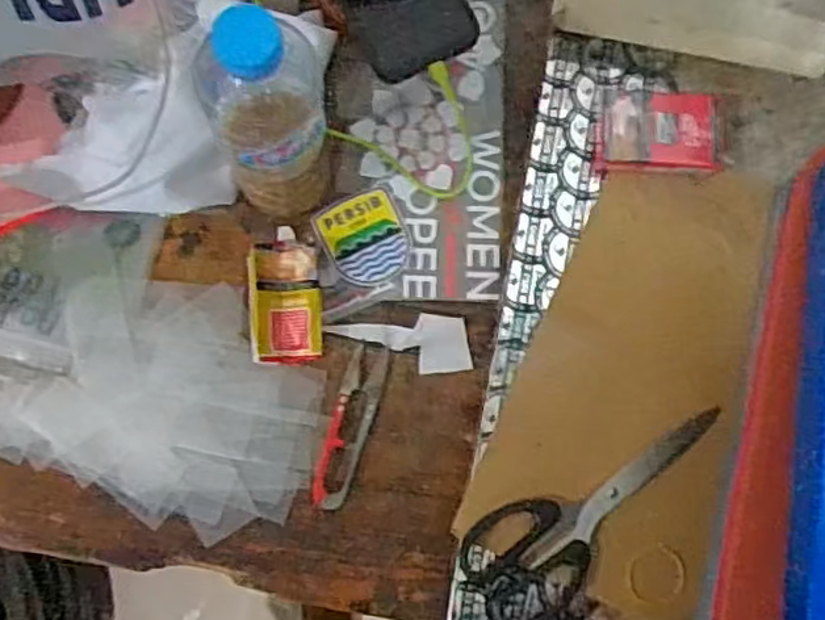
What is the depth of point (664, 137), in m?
0.54
